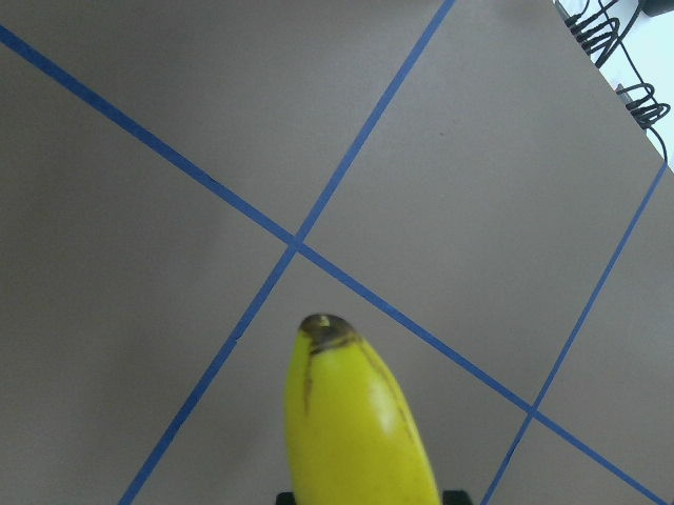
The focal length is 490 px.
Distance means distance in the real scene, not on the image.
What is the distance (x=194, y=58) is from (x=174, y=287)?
0.19 metres

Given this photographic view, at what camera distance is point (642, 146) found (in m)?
0.66

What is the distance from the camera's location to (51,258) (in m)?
0.38

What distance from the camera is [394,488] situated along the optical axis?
0.479ft

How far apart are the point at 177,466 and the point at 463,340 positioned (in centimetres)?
32.7

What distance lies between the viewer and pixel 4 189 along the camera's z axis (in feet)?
1.18

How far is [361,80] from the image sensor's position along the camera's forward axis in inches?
18.56

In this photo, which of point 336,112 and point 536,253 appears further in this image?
point 536,253

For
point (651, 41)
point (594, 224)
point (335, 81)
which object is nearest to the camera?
point (335, 81)

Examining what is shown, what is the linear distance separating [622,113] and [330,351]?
0.63 m

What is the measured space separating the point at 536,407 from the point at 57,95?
619mm

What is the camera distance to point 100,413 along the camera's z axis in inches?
15.84

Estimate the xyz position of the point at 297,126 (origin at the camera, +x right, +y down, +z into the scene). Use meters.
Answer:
(-0.036, -0.118, 0.449)

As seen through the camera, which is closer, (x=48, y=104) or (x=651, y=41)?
(x=48, y=104)

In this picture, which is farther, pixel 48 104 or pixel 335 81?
pixel 335 81

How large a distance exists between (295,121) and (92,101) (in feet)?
0.55

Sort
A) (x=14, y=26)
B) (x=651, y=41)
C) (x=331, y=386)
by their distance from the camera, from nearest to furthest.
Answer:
(x=331, y=386) → (x=14, y=26) → (x=651, y=41)

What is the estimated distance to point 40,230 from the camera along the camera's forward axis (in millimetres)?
370

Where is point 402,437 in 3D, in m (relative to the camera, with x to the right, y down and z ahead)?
(0.021, 0.059, 0.157)

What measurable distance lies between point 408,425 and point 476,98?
45.2cm

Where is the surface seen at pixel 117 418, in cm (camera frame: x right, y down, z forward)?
(-18.4, 13.7, 40.8)

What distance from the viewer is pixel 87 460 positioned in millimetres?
402

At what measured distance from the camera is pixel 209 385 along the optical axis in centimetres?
43.9
